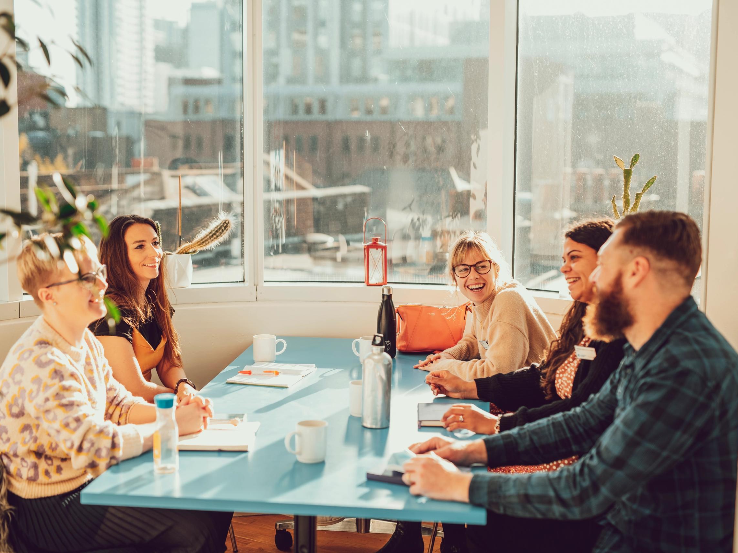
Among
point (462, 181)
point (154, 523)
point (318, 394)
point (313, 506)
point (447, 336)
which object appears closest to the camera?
point (313, 506)

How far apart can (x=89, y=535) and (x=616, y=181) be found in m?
2.61

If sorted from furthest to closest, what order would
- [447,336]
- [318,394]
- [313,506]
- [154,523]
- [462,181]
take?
1. [462,181]
2. [447,336]
3. [318,394]
4. [154,523]
5. [313,506]

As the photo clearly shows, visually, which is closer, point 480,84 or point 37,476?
point 37,476

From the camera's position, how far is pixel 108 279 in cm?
268

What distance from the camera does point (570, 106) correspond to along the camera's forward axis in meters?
3.33

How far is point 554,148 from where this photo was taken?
3.40 metres

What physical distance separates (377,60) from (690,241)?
2.62 meters

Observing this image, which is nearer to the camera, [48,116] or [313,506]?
[313,506]

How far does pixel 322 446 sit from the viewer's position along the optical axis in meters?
1.70

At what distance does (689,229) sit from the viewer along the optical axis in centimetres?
143

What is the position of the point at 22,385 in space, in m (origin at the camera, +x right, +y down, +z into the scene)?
(-0.83, 0.26, 1.65)

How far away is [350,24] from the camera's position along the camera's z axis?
3719mm

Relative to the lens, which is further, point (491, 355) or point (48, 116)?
point (48, 116)

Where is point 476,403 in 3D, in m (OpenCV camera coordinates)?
(0.36, 0.42, 2.33)

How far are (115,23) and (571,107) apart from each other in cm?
223

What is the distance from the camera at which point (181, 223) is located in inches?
142

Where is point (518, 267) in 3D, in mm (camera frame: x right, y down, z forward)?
(760, -45, 3569)

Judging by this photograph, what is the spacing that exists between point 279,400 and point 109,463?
28.4 inches

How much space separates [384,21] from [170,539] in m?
2.86

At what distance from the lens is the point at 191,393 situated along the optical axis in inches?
93.9

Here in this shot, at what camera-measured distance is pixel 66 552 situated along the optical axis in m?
1.72

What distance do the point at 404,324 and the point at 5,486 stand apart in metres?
1.80
